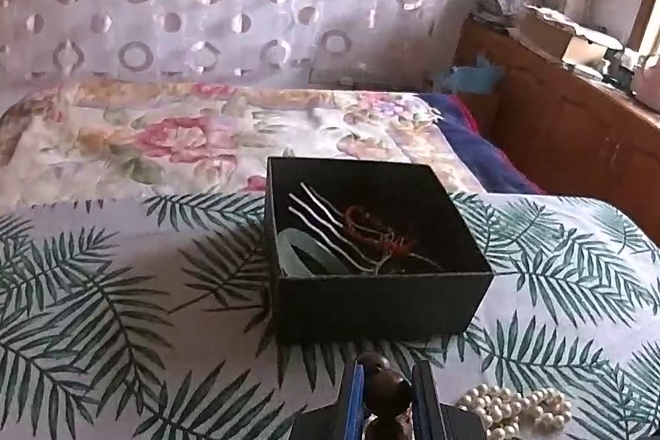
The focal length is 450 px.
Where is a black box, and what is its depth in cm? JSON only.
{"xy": [407, 197], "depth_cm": 35.1}
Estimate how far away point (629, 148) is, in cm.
133.2
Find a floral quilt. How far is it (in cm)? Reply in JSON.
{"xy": [101, 138], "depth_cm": 89.1}
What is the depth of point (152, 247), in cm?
29.4
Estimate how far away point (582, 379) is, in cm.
28.8
